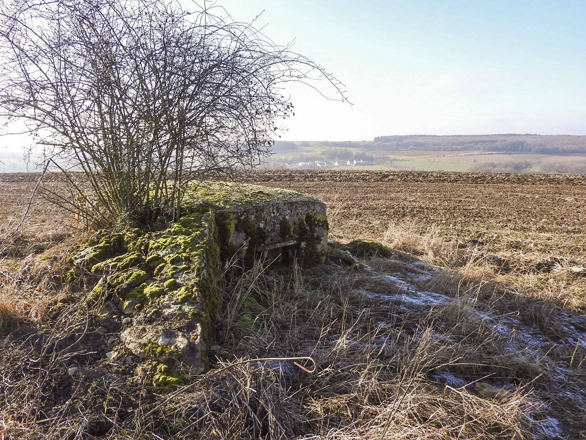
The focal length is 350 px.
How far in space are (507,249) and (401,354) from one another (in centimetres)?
442

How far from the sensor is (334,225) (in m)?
7.39

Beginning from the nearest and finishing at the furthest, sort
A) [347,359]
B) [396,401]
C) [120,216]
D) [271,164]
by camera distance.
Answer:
[396,401] → [347,359] → [120,216] → [271,164]

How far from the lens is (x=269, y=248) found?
12.5 ft

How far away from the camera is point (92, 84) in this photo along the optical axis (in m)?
3.03

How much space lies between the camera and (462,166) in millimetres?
56375

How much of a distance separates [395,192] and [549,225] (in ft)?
18.4

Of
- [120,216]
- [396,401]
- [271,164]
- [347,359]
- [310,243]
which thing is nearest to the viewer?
[396,401]

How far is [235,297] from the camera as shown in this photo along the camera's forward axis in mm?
3133

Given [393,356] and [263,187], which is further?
[263,187]

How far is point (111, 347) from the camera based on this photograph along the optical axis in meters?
2.29

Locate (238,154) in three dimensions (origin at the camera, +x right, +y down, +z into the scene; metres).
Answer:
(-0.59, -0.70, 3.78)

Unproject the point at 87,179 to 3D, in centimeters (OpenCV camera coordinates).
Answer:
(-225, -44, 385)

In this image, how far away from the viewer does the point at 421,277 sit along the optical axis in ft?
15.0

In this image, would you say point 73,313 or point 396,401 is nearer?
point 396,401

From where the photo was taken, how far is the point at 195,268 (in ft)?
8.84

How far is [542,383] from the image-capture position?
264cm

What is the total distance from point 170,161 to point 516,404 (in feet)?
11.3

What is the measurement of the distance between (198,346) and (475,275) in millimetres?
3765

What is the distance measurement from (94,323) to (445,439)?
2343mm

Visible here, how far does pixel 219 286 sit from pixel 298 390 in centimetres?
125

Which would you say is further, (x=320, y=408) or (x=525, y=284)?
(x=525, y=284)

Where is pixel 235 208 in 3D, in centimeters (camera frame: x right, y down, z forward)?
(-59, -12, 361)
